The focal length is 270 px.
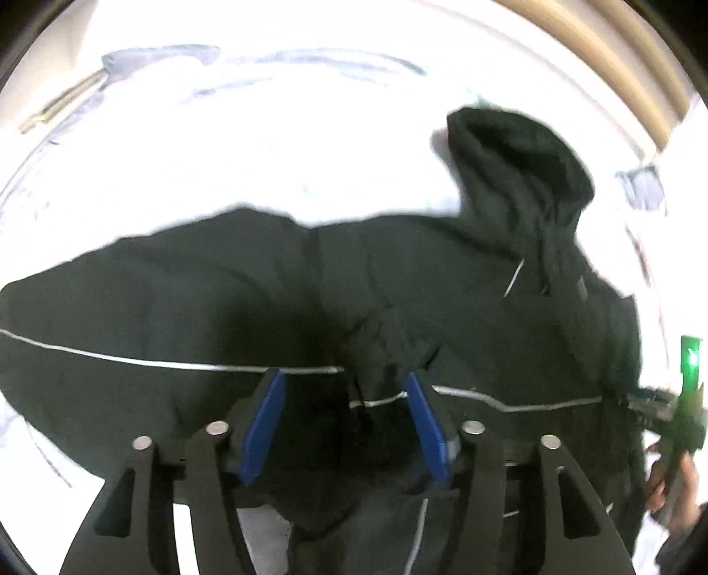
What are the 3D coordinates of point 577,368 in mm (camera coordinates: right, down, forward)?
(255, 75, 217)

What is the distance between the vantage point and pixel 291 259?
0.202 meters

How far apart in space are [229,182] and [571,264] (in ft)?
1.366

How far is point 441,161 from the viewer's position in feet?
1.074

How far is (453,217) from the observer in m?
0.247

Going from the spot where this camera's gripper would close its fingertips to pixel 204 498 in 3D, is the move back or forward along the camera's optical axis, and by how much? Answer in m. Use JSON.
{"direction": "back", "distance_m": 0.086}

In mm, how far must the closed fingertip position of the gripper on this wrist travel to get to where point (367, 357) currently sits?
56

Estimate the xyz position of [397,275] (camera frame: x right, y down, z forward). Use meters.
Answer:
(0.038, -0.021, 0.215)

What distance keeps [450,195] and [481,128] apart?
117 millimetres

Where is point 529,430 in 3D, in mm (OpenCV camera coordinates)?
(158, 113, 181)

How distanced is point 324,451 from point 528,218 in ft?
1.045

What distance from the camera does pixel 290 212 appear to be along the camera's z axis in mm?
237

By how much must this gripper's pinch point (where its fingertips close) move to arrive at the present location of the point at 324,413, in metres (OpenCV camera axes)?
(-0.015, 0.037, 0.033)

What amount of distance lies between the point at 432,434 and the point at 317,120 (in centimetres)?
37.0

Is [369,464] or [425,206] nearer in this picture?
[369,464]

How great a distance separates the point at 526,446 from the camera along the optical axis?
0.065 meters

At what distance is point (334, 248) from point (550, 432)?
0.859 feet

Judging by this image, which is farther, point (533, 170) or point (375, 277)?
point (533, 170)

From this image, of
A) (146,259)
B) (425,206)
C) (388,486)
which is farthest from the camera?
(425,206)

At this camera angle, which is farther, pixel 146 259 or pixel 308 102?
pixel 308 102

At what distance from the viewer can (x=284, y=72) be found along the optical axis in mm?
358

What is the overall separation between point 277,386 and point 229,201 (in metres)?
0.201

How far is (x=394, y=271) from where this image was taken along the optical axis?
0.216 meters

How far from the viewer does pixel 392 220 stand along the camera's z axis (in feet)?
0.785

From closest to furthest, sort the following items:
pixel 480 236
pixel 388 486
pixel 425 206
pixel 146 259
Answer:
pixel 388 486 → pixel 146 259 → pixel 480 236 → pixel 425 206

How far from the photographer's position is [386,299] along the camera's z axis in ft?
0.675

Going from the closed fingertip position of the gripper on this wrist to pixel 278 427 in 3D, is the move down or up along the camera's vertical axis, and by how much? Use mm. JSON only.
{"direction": "down", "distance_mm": 44}
